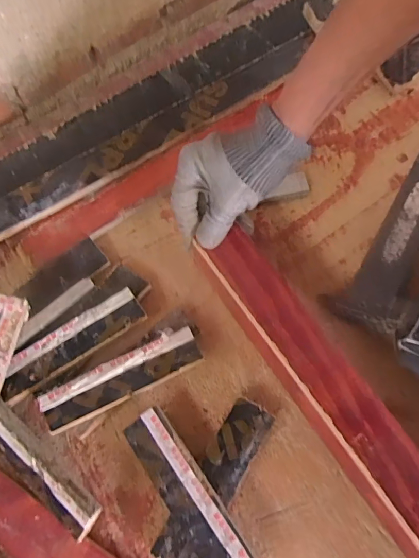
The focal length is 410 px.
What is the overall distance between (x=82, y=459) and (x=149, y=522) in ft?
0.291

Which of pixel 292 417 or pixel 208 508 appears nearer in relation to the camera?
pixel 208 508

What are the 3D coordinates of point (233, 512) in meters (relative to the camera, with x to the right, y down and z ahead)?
(0.023, 0.220, 0.375)

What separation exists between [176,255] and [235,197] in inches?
5.18

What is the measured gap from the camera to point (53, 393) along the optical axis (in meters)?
0.387

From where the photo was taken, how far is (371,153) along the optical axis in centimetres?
52.3

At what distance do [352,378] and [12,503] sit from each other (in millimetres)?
335

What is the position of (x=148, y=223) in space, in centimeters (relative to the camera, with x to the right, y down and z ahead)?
(-7.2, -6.5, 48.1)

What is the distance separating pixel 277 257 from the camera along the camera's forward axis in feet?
1.538

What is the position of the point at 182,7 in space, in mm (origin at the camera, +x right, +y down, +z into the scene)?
(-39, -392, 613)

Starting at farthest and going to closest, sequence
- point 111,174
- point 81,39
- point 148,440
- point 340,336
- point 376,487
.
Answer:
point 81,39 → point 111,174 → point 340,336 → point 148,440 → point 376,487

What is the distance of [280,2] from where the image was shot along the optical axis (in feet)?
2.033

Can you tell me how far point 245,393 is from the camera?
0.415m

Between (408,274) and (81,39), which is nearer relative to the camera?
(408,274)

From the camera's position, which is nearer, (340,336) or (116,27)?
(340,336)

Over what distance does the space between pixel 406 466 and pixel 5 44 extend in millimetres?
609

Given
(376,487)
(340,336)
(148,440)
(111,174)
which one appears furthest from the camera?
(111,174)

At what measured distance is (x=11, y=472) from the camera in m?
0.387

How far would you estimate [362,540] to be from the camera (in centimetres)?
36.8

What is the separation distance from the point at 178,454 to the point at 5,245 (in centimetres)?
30.7

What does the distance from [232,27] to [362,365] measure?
0.497m

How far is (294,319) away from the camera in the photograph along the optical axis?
39.1 cm

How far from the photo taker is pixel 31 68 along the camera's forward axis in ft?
1.765
